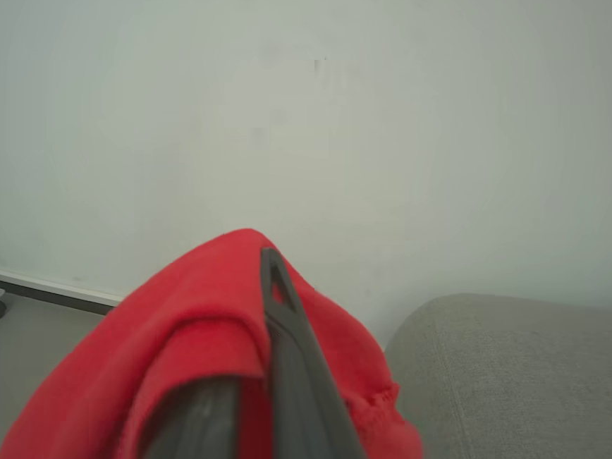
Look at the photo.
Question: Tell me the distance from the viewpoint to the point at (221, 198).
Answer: It's roughly 60.7 cm from the lens.

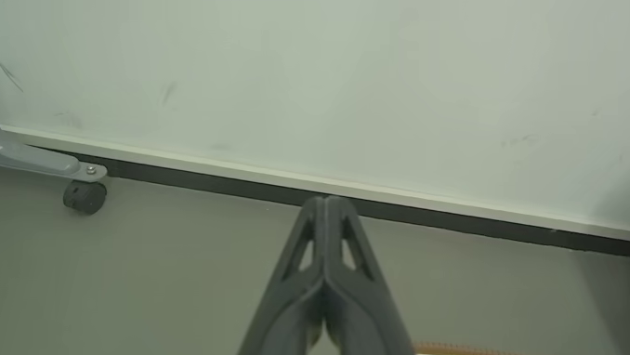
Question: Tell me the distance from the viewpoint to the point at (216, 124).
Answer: It's roughly 73.5 cm from the lens.

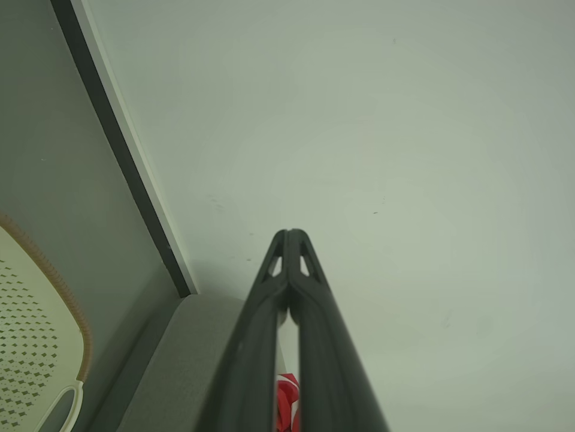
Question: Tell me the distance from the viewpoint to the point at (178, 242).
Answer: It's roughly 74.5 cm from the lens.

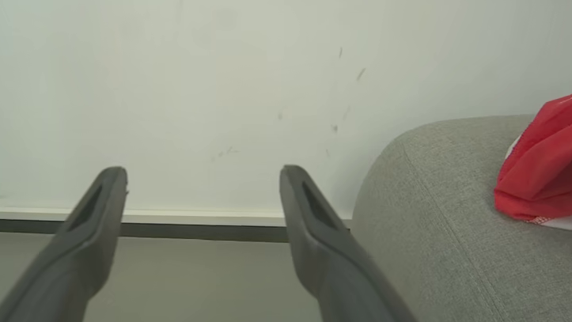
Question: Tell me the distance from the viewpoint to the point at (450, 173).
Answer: It's roughly 40.8 cm from the lens.

